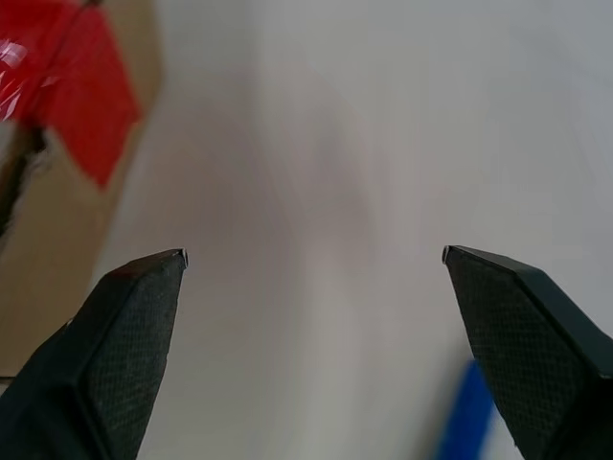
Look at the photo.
depth of the spot at (118,411):
2.5 in.
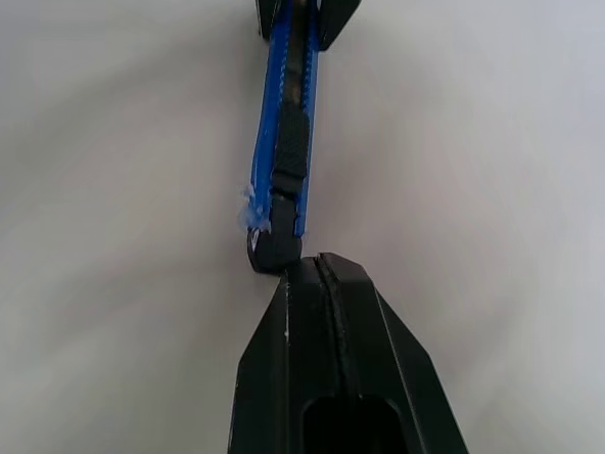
depth of the spot at (318,309):
2.7 in.
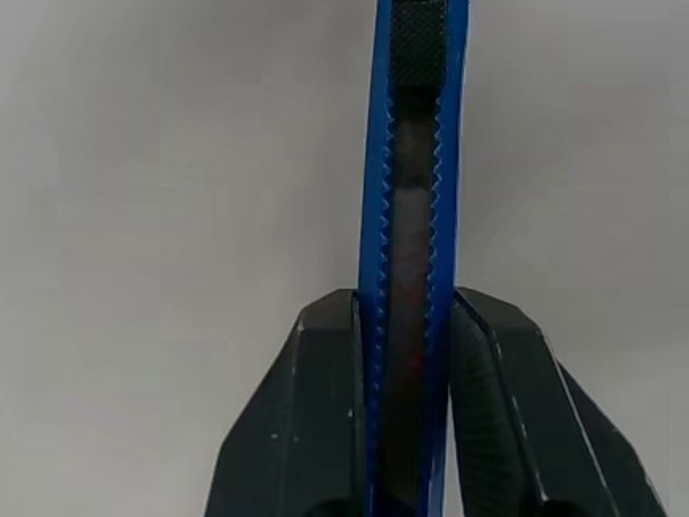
depth of the spot at (448,295):
3.6 in.
